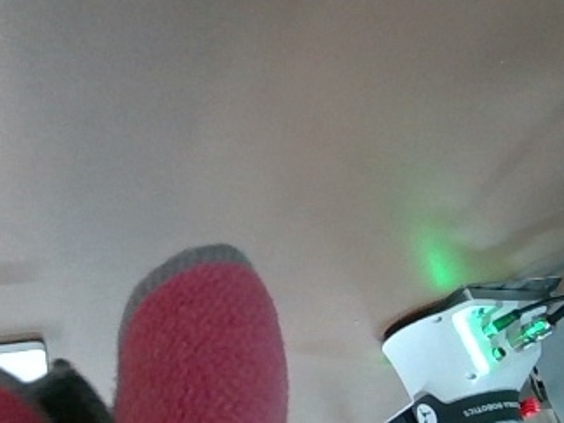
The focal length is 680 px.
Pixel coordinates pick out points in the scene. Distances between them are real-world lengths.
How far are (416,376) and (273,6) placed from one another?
569 mm

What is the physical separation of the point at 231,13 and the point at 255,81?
58mm

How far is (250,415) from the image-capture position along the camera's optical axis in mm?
139

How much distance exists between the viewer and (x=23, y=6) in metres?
0.33

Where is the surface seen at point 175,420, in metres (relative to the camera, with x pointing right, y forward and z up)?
(-0.022, 0.135, -0.042)

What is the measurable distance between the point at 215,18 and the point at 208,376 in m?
0.27

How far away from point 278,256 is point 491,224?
0.22m

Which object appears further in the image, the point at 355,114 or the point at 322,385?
the point at 322,385

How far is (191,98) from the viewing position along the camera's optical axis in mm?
420

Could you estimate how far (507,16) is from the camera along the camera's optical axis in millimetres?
434

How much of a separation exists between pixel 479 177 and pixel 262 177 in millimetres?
205

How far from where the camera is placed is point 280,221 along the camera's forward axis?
0.57m

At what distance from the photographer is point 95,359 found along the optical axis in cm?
71.4

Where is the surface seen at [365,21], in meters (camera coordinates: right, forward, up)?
(0.049, 0.405, 0.112)

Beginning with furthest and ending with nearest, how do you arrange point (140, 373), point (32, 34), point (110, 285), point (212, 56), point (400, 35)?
point (110, 285) > point (400, 35) > point (212, 56) > point (32, 34) > point (140, 373)

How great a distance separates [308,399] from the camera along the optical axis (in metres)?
1.04

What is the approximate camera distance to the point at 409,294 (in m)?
0.79

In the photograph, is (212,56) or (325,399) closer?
(212,56)

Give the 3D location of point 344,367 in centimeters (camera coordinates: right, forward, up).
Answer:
(8.8, 95.8, -22.2)

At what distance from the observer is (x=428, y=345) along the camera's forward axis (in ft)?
2.66

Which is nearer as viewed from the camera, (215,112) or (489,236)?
(215,112)

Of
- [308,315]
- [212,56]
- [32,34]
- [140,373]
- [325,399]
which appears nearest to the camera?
[140,373]

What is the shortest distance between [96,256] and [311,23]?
10.49 inches
